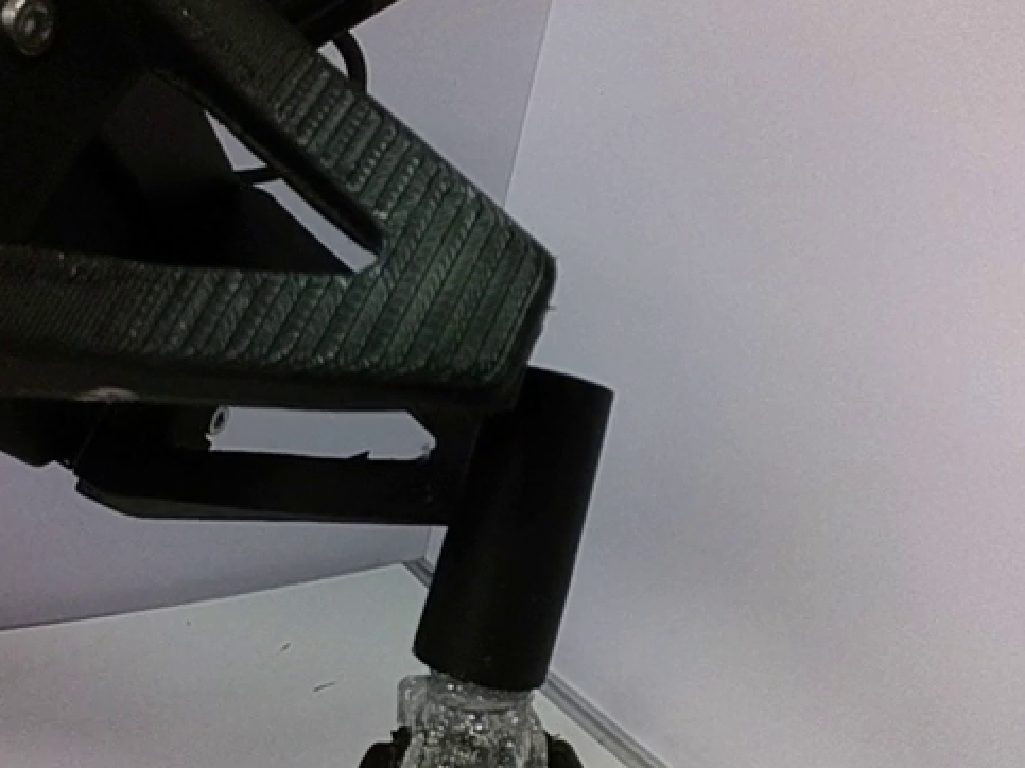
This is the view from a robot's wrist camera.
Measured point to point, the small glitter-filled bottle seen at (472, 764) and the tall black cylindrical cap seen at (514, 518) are three centimetres apart.
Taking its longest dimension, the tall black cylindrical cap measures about three centimetres.
